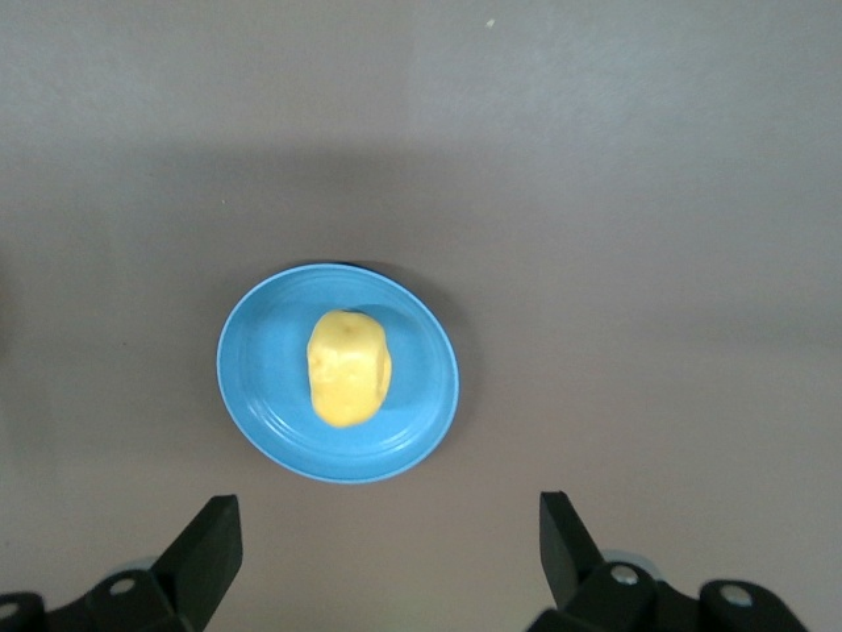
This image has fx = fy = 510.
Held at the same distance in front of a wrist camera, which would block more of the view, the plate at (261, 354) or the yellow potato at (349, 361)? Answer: the plate
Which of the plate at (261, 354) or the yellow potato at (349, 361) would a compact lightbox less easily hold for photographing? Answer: the plate
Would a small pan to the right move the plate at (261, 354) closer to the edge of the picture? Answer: yes
